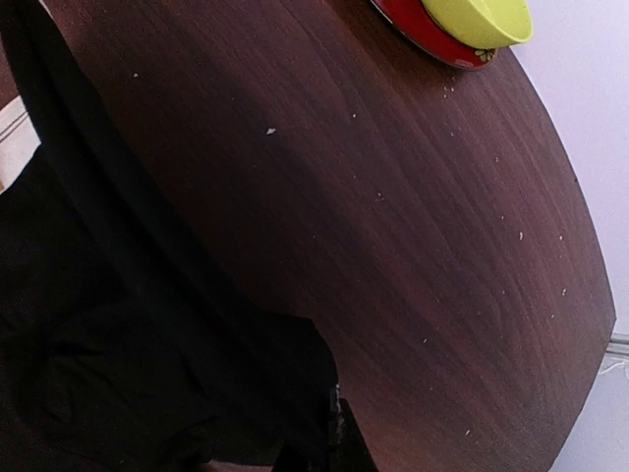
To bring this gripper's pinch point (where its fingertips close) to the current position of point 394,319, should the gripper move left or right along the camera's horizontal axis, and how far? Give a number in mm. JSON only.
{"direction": "right", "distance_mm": 44}

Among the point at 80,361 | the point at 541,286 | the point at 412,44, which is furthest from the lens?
the point at 541,286

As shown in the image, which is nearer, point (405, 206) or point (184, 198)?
point (184, 198)

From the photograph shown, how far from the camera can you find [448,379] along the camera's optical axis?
213 millimetres

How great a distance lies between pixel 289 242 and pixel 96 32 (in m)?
0.161

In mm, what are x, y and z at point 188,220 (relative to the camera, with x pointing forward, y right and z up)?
(151, -63, 6)

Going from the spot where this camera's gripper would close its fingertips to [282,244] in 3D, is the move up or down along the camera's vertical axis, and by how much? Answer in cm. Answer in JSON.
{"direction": "up", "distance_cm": 4.9}

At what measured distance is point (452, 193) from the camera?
8.72 inches

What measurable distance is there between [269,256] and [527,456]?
36.7cm

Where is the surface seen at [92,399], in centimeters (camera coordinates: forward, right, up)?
(12.0, -10.8, -7.9)

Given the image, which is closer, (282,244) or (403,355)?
(282,244)

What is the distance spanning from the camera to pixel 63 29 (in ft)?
0.400

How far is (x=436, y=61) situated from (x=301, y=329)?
220 mm

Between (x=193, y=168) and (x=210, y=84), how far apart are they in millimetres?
48

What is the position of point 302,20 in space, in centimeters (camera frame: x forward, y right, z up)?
(18.2, -1.1, 13.5)

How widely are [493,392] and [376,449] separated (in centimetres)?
12.2

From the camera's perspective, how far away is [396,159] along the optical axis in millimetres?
203

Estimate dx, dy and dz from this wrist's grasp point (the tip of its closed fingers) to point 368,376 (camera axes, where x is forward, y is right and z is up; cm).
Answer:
(9.4, 2.7, -3.0)

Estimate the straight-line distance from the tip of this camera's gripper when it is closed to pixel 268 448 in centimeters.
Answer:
8.7

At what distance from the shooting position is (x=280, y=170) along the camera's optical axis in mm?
171

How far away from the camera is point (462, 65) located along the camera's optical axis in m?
0.213

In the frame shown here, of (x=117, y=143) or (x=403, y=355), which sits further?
(x=403, y=355)

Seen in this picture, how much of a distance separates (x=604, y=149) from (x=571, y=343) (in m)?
0.229

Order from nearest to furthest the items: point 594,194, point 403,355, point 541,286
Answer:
point 403,355 → point 541,286 → point 594,194

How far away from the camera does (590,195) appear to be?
0.323 m

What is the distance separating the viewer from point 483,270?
23.1 centimetres

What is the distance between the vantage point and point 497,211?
0.798 ft
